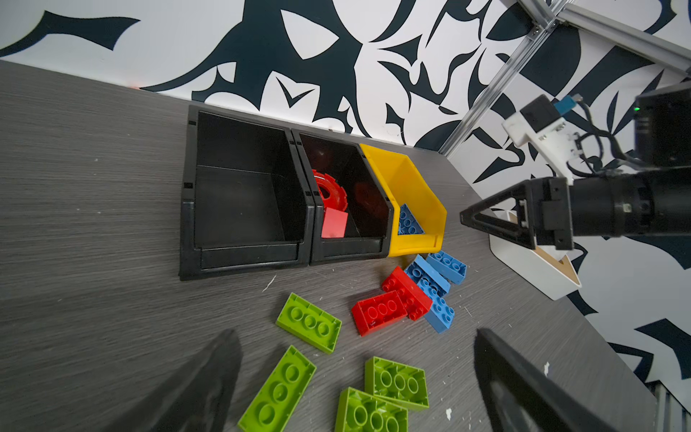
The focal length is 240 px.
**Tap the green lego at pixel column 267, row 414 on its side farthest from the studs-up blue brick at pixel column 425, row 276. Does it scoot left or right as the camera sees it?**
right

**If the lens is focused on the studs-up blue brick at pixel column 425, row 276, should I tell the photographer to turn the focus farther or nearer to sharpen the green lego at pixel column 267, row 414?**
nearer

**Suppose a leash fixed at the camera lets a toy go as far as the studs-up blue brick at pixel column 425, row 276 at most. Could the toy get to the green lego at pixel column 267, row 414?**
yes

